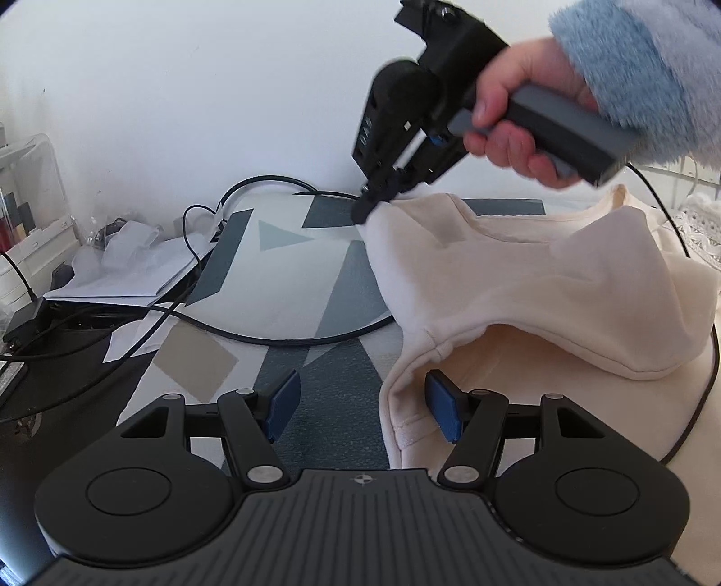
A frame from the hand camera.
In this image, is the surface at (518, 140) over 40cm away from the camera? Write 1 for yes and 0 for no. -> 0
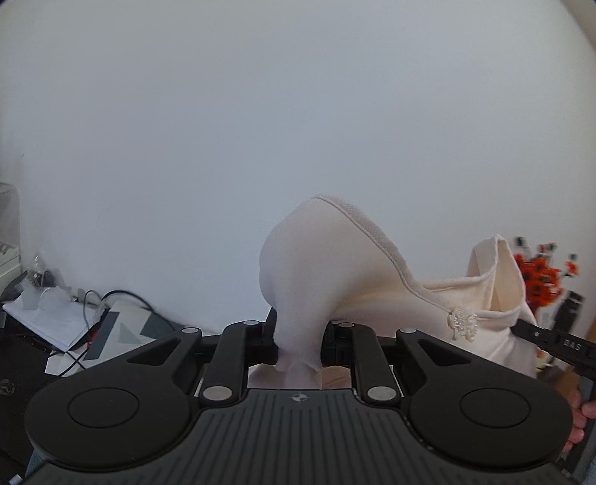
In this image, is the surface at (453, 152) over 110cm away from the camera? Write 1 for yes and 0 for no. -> 0
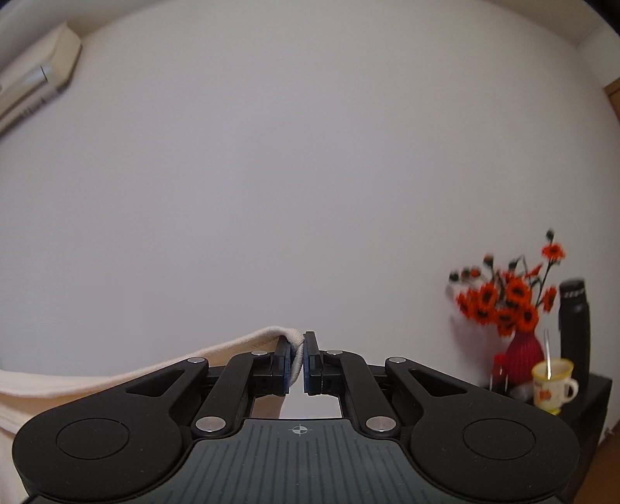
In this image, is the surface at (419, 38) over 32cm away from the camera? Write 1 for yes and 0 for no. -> 1
